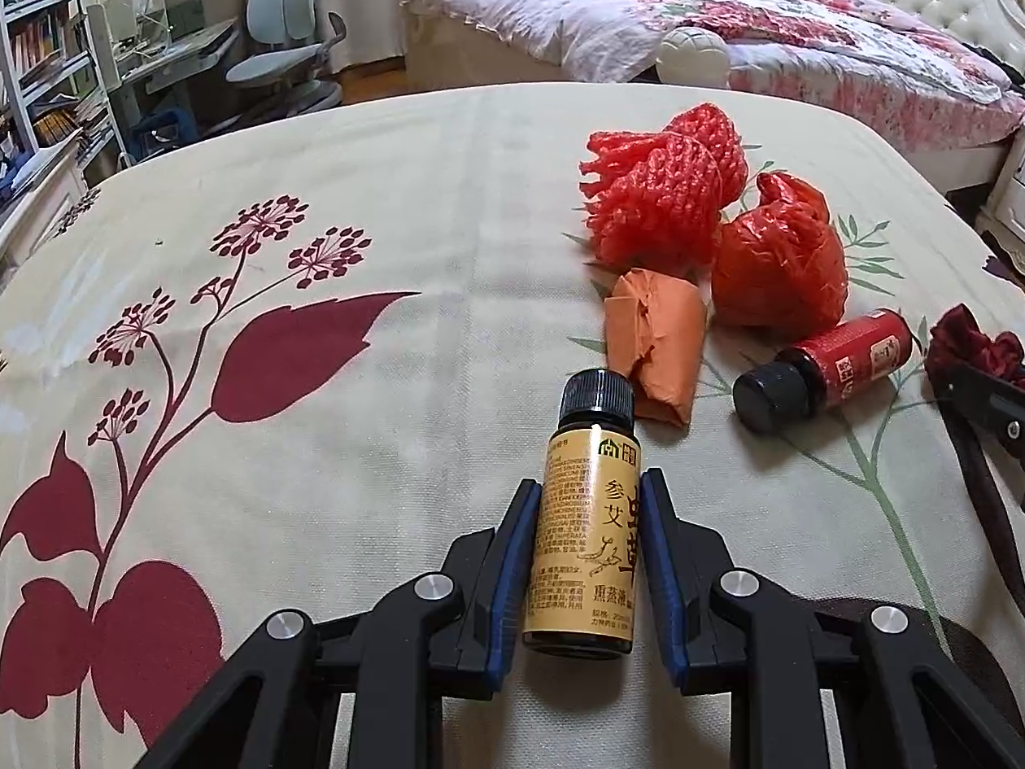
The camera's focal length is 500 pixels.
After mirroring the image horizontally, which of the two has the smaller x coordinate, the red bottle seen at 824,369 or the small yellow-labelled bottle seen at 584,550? The red bottle
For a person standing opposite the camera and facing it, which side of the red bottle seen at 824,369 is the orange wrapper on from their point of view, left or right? Right
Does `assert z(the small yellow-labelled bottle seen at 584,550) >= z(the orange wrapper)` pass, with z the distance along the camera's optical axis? No
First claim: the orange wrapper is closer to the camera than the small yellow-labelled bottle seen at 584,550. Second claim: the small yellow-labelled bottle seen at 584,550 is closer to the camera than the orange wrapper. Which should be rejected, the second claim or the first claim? The first claim
